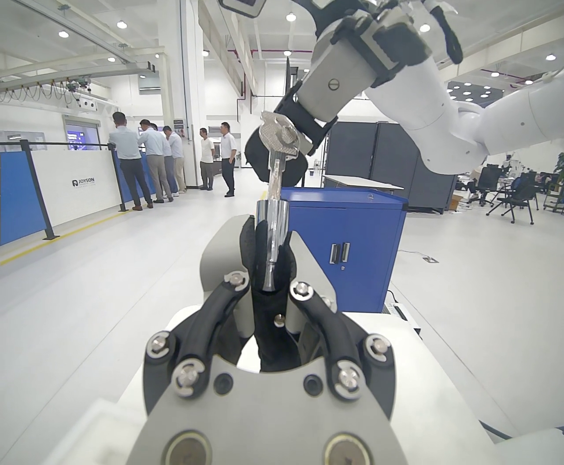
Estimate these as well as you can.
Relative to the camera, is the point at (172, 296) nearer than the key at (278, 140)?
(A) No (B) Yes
(A)
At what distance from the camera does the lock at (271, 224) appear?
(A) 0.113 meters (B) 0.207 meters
(A)
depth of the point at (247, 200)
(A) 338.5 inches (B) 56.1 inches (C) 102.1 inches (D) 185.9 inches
(D)
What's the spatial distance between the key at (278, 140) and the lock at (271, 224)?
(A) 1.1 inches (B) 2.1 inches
(B)
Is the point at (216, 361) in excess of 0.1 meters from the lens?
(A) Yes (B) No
(B)
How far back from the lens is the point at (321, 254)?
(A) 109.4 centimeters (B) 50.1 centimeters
(A)
